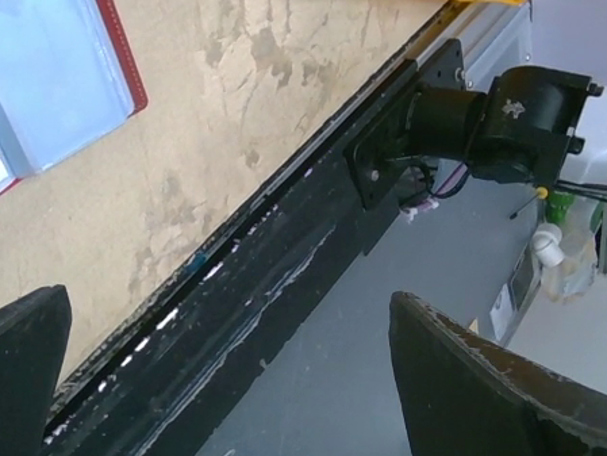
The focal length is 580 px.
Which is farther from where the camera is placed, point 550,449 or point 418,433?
point 418,433

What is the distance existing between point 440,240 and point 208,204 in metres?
0.360

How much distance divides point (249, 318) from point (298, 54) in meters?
0.197

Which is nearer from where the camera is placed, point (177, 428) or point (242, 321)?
point (177, 428)

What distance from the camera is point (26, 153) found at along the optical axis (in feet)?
0.859

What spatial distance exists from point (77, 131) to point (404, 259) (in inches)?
15.88

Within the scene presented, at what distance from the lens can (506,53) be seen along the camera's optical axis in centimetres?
70.0

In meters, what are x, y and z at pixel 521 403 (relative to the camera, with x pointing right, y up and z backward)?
(0.029, -0.024, -0.082)

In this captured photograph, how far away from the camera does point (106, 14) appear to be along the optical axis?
11.18 inches

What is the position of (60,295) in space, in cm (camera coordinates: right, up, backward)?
(-5.9, -1.6, -13.6)

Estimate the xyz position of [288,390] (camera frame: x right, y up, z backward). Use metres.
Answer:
(-0.014, -0.137, -0.500)

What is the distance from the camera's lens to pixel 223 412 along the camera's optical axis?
1.431 feet

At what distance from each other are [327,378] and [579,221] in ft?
2.083

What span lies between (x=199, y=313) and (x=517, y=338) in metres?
0.765

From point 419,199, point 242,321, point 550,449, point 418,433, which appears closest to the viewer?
point 550,449

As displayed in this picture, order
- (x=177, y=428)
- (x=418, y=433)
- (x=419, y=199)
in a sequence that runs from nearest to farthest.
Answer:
(x=418, y=433) → (x=177, y=428) → (x=419, y=199)

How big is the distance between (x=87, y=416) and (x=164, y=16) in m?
0.238

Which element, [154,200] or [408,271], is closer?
[154,200]

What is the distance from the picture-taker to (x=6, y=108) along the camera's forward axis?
0.818ft

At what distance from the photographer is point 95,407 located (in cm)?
34.4

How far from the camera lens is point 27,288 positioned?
0.961ft

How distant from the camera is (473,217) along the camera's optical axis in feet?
2.417

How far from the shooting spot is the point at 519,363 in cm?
10.1
